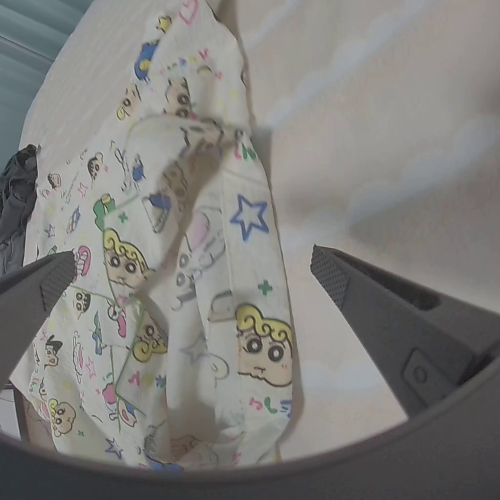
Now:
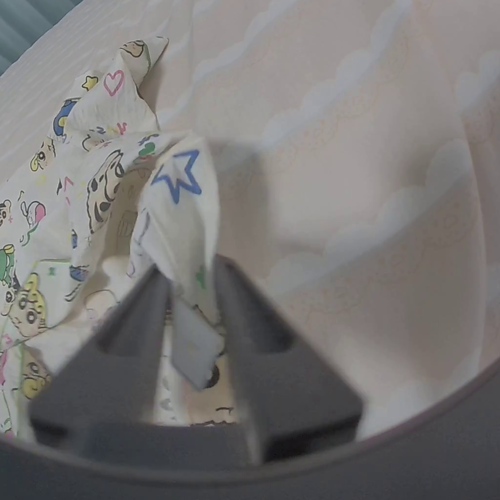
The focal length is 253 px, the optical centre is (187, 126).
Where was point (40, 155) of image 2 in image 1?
[126, 103]
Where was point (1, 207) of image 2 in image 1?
[93, 161]
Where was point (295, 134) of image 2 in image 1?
[405, 31]
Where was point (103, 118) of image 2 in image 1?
[183, 49]
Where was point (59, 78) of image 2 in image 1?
[124, 31]
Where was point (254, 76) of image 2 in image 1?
out of view
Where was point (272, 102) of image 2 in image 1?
[374, 2]
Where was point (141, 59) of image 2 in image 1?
out of view
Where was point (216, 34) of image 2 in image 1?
out of view
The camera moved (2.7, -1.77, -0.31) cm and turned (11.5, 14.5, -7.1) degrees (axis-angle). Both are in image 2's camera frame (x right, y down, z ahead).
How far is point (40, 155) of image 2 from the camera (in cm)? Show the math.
In image 1: (126, 103)
Lens distortion: too large to triangulate
Estimated depth ≈ 25.8 cm
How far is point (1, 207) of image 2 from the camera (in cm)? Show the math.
In image 1: (93, 161)
Lens distortion: too large to triangulate
Estimated depth ≈ 27.2 cm
